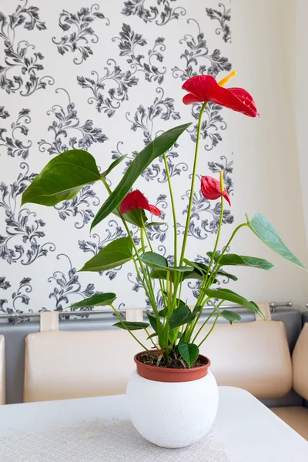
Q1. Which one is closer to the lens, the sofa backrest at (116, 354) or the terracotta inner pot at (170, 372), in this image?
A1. The terracotta inner pot

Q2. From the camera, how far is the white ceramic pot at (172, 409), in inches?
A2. 48in

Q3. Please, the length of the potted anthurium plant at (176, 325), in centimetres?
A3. 62cm

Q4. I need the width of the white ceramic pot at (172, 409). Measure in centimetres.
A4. 15cm

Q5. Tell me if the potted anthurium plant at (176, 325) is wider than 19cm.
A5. Yes

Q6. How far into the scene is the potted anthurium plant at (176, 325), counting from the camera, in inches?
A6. 47in

